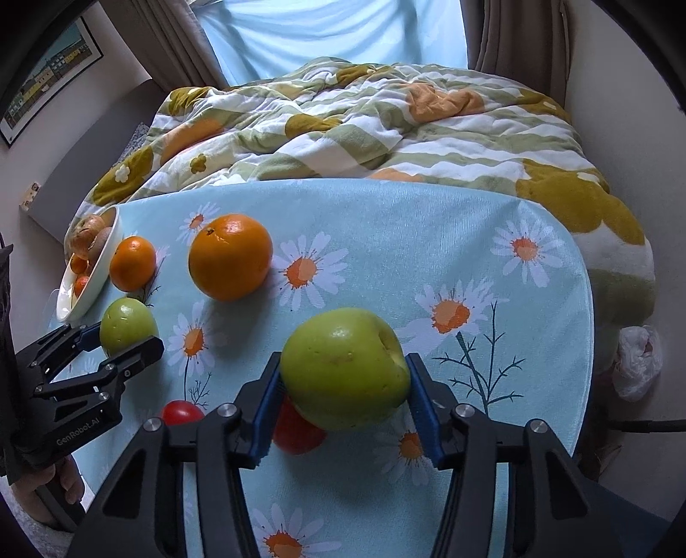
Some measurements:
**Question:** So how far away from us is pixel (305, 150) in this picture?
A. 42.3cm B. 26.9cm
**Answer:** A. 42.3cm

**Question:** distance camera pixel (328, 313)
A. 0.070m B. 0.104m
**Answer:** B. 0.104m

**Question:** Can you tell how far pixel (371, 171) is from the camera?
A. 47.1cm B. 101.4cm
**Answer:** A. 47.1cm

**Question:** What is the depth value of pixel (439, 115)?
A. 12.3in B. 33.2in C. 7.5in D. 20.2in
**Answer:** D. 20.2in

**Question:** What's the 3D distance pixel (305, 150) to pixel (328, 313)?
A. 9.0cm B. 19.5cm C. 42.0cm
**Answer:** C. 42.0cm

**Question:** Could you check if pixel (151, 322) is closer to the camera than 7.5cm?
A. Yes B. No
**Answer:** B. No

